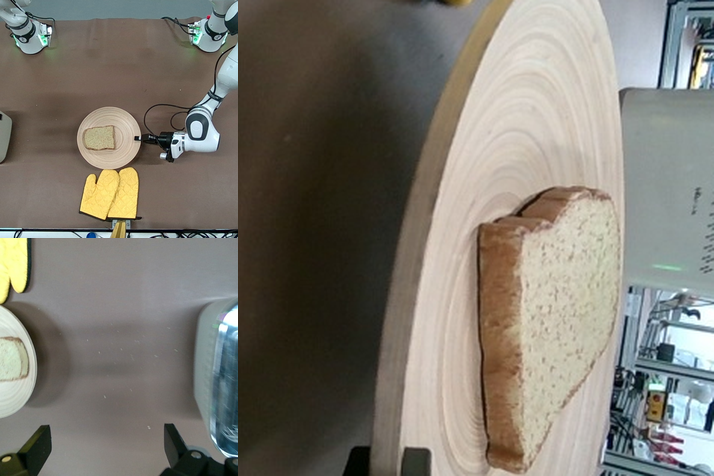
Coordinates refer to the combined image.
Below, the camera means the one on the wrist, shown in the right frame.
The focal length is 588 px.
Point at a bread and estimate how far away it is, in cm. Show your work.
Location: (549, 324)
Edges: (549, 189), (549, 434)
Span in pixels = 434 − 189 = 245 px
Physical span ≈ 10.0 cm
Distance from the camera = focal length × physical span / span in pixels = 588 × 10.0 / 245 = 24.0 cm
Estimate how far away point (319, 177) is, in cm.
20.6
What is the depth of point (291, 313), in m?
0.20
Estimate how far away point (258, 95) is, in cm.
17.1
